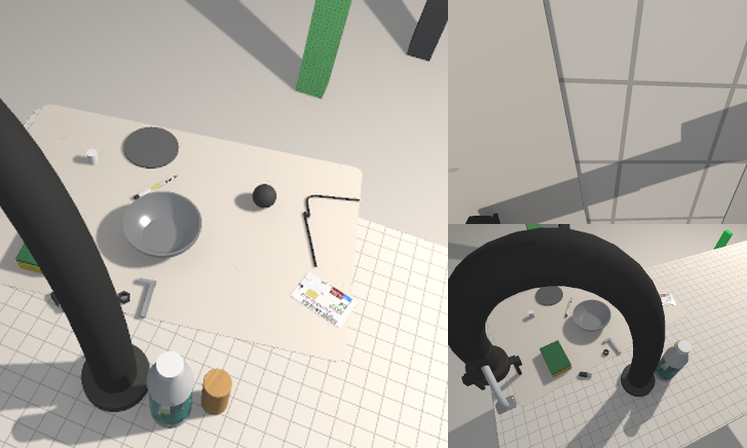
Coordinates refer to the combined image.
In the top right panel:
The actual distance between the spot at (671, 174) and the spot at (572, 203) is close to 1.3 inches.
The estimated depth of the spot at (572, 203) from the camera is 4.1 inches.
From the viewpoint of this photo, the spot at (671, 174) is 4.0 inches away.
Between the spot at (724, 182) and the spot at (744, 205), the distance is 52.4 inches.
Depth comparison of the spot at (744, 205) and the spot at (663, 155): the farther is the spot at (744, 205).
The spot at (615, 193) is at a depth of 4.1 inches.
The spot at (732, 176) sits 4.0 inches from the camera.
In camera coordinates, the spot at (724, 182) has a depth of 4.1 inches.
